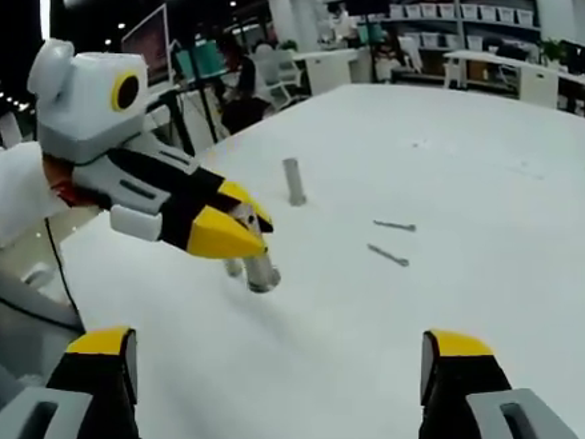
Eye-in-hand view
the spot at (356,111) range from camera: 73.9 cm.
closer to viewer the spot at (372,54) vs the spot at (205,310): The spot at (205,310).
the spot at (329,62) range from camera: 318.6 cm.
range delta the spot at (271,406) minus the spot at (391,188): -21.3 cm.
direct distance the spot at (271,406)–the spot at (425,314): 14.8 cm.
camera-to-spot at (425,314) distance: 22.0 cm.
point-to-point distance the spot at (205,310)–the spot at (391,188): 29.4 cm.
